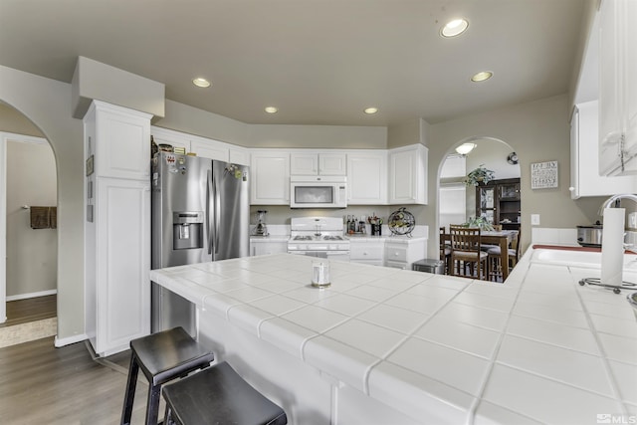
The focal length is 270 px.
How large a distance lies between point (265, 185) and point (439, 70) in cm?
251

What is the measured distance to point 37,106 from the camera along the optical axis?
241 centimetres

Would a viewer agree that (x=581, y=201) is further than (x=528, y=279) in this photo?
Yes

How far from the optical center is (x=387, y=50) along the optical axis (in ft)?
7.01

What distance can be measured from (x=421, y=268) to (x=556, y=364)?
3169 millimetres

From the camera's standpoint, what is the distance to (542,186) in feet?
9.64

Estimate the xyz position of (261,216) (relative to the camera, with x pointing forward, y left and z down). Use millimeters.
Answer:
(4113, 865, 60)

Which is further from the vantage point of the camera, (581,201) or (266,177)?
(266,177)

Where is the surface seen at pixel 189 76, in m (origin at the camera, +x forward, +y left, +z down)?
(2.53, 1.20, -1.26)

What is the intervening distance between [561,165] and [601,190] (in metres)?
0.93

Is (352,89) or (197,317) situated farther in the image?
(352,89)

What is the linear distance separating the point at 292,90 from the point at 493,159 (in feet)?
19.1

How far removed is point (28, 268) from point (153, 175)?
2.84 meters

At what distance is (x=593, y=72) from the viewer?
1764 mm

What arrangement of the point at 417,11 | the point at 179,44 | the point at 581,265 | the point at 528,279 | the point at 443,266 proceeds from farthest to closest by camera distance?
the point at 443,266, the point at 179,44, the point at 417,11, the point at 581,265, the point at 528,279

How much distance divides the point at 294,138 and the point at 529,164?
291 cm

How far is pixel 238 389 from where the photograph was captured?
0.91 m

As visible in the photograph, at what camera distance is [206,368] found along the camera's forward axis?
3.50 feet

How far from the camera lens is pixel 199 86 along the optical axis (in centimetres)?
273

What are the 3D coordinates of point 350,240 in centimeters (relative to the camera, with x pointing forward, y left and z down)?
(366, -44, 37)

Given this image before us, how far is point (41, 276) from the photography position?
3.76m

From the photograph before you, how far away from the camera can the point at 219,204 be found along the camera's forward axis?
2.83m

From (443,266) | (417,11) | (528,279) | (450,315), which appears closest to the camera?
(450,315)
